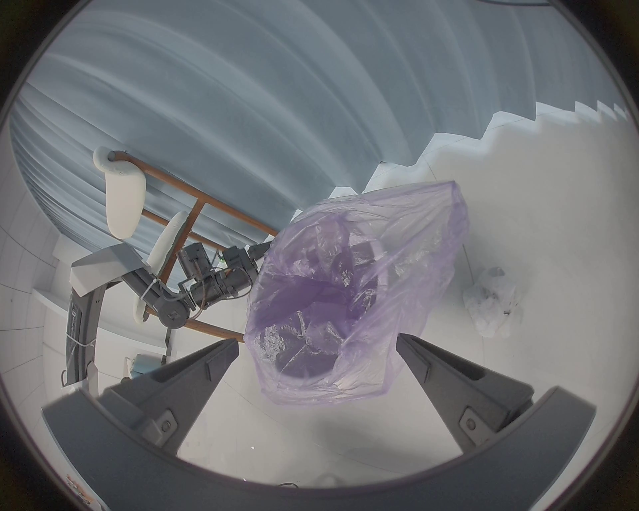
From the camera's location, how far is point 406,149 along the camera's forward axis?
0.371 m

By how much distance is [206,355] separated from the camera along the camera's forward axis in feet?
0.207

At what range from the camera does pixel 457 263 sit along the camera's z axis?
28.7 centimetres

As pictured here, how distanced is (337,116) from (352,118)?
49mm

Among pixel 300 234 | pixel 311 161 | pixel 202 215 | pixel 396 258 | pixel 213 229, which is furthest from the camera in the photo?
pixel 213 229

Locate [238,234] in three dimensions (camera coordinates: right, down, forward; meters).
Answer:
(-0.402, -0.112, 0.823)

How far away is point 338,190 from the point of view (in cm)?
62.6

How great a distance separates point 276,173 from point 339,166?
0.659ft

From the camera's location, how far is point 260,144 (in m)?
0.442

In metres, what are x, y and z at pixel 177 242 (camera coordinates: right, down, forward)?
(-0.465, -0.049, 0.475)

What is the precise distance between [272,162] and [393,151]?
357mm

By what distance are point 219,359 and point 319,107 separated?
0.497m

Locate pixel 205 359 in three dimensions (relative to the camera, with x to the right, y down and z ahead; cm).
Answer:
(-4.9, 4.5, 6.1)

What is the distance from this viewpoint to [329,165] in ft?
1.541

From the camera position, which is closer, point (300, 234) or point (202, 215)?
point (300, 234)

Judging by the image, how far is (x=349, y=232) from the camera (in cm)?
17.6

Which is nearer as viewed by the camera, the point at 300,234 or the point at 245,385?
the point at 300,234

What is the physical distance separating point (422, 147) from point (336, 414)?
2.368 feet

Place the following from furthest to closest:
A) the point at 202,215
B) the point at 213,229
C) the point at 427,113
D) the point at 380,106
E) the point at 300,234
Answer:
1. the point at 213,229
2. the point at 202,215
3. the point at 427,113
4. the point at 380,106
5. the point at 300,234

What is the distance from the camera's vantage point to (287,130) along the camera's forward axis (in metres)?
0.411

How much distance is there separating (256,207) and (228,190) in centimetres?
12.8

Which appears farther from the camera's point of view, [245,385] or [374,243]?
[245,385]

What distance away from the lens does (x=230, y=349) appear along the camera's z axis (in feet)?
0.270
